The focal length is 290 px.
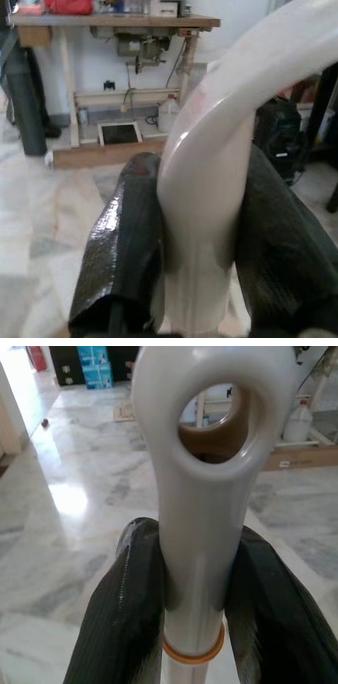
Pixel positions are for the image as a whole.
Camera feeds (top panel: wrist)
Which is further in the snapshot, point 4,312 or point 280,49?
point 4,312

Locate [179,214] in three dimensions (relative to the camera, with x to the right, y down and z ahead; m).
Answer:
(0.002, 0.010, 0.066)

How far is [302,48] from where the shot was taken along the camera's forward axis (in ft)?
0.255

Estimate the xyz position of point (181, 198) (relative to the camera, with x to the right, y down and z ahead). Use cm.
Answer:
(0.3, 0.6, 6.4)

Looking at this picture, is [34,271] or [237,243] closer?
[237,243]

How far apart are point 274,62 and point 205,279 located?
0.212 ft

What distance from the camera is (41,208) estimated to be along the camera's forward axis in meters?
1.169

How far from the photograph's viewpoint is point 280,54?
0.081 m

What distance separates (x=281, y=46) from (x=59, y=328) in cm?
92.3

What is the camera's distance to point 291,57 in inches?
3.16

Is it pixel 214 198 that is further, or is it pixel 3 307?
pixel 3 307

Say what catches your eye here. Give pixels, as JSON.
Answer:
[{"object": "work table", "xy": [114, 21]}]

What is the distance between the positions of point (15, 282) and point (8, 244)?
179mm

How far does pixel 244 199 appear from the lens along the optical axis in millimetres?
66

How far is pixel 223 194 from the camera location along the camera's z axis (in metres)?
0.063

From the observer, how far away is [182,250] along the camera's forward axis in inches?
2.86

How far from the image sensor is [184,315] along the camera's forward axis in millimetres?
90

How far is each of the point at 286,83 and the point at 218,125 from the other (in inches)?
1.11
